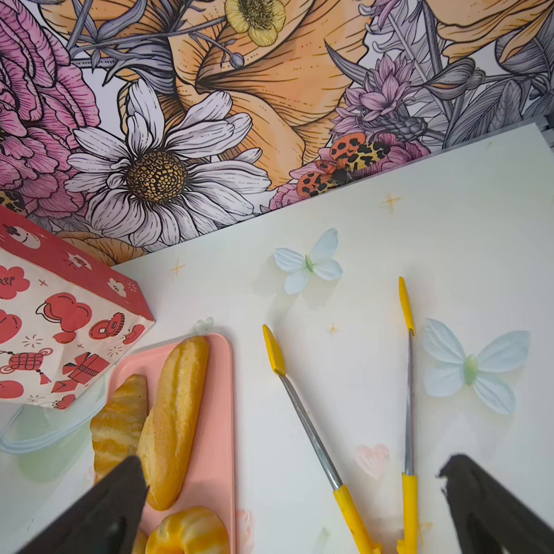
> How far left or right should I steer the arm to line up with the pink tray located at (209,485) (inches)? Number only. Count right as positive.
-4.3
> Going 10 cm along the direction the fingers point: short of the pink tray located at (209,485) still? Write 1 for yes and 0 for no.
1
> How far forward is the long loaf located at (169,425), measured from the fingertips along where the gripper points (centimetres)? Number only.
21.1
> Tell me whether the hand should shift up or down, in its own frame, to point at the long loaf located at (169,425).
down
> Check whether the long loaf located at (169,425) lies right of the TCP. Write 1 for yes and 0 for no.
0
